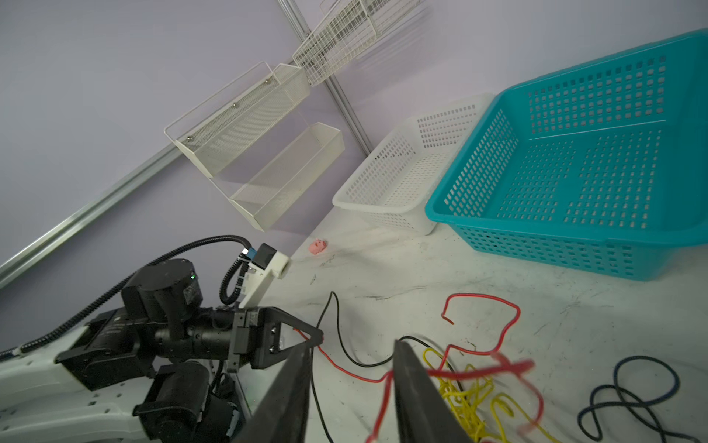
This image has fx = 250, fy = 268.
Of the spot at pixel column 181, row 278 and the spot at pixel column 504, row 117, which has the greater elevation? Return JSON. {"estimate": "spot at pixel column 181, row 278"}
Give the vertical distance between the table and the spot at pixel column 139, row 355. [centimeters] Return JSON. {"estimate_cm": 22.0}
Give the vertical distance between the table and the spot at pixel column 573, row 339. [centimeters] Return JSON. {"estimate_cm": 0.0}
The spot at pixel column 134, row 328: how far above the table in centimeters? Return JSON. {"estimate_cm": 24.5}
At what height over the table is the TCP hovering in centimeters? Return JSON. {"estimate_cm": 25.5}
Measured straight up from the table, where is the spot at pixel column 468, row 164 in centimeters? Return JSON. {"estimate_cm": 8.7}
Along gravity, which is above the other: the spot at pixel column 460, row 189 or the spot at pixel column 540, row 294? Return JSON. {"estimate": "spot at pixel column 460, row 189"}
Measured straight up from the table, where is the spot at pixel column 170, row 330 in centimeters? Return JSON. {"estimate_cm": 21.9}
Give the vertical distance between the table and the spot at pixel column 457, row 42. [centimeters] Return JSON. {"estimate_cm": 21.4}
